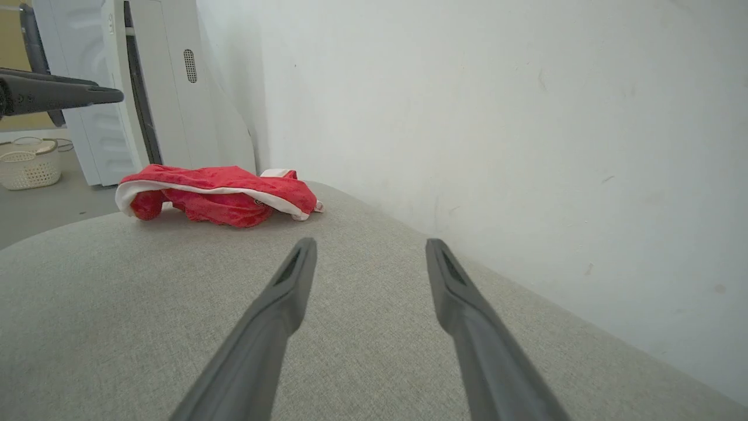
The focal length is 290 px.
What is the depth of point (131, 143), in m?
0.850
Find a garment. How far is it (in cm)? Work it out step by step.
Location: (222, 195)
Edge pixels: (218, 223), (221, 167)
Apparent size = √((221 - 218)² + (223 - 167)²) = 56 px
Real size ≈ 7.1 cm
Distance = focal length · real size / apparent size = 290 · 7.1 / 56 = 36.8 cm
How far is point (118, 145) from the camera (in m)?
1.242
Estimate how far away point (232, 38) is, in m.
1.033
